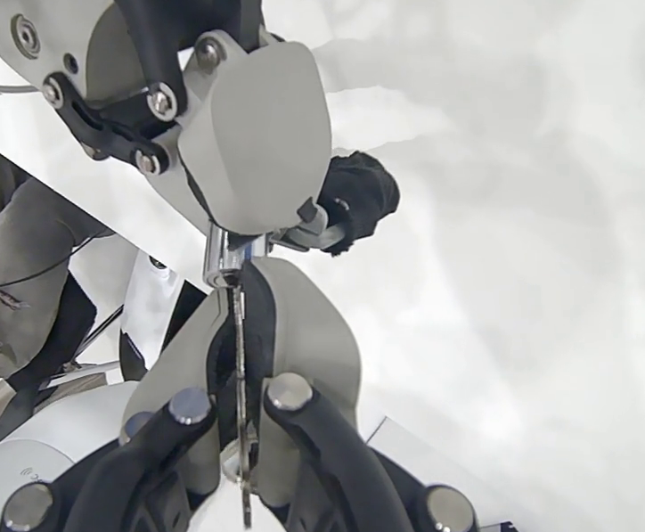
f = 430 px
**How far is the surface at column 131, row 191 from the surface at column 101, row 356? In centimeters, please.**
The distance is about 107.8 cm.

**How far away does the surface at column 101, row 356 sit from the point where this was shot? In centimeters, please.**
That's 129.3 cm.

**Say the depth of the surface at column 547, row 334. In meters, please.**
That's 0.346 m.

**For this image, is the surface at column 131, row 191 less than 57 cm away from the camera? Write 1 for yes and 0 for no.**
1

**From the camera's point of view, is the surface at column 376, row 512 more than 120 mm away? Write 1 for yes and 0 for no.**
0

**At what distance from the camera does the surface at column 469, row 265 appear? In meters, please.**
Depth: 0.348 m.

